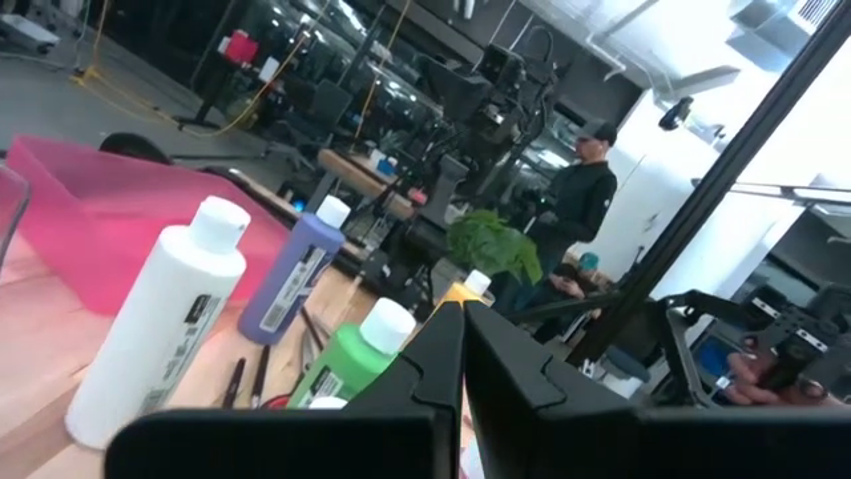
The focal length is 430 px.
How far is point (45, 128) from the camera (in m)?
2.58
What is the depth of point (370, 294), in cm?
74.2
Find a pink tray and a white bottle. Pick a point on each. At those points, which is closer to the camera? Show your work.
Pink tray: pixel (108, 197), depth ~ 47.6 cm
White bottle: pixel (193, 268), depth ~ 23.2 cm
Depths: 23.2 < 47.6
Closer: white bottle
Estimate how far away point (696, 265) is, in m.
3.75
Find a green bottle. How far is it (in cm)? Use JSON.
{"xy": [362, 350], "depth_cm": 25.0}
